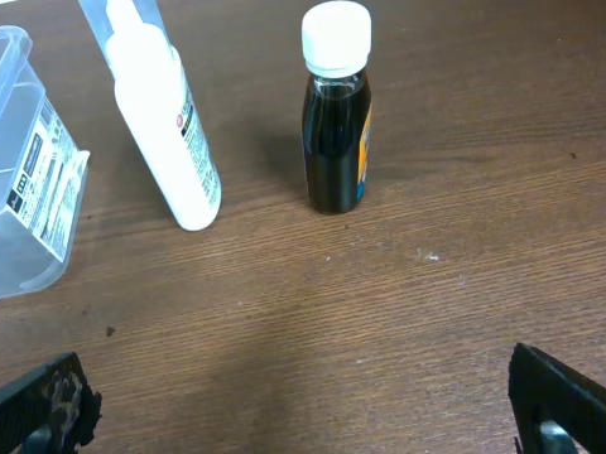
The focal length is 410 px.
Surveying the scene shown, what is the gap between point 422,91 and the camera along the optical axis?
31.5cm

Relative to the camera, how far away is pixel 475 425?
0.593ft

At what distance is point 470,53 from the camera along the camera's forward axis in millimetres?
340

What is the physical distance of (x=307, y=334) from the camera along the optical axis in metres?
0.209

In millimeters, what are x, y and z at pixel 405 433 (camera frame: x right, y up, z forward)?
(45, -90, 181)

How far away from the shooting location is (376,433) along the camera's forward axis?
181mm

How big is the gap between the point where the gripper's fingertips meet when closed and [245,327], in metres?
0.123

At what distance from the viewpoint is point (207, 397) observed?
0.636ft

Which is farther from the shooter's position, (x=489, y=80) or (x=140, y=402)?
(x=489, y=80)

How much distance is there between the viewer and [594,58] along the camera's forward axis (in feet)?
1.058

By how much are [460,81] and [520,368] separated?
0.283 metres

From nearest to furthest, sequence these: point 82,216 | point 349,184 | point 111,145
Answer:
point 349,184 < point 82,216 < point 111,145

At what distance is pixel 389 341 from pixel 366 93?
12.2 cm

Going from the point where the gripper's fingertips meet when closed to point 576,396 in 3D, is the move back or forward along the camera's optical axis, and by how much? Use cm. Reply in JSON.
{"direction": "back", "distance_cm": 2.3}

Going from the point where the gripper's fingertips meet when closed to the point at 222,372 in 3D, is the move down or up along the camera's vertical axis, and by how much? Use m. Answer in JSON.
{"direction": "down", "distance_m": 0.038}

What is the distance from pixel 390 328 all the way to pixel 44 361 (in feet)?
0.600

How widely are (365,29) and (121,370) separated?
0.655 ft

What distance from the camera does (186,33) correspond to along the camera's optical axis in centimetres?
39.8

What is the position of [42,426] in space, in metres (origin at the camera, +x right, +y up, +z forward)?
(-0.047, -0.036, 0.071)

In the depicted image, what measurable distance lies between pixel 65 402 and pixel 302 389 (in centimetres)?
13.2

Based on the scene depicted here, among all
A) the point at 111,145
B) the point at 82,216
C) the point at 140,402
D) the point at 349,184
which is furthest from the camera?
the point at 111,145

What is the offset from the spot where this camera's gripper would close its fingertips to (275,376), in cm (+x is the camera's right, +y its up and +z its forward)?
(-0.8, -3.8, 10.3)

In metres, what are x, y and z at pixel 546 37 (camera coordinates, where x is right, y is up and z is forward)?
(0.199, 0.156, 0.343)

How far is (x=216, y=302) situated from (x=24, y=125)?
0.136 metres

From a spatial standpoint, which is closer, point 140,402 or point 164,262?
point 140,402

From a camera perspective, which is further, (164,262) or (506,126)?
(506,126)

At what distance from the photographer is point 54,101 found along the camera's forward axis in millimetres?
351
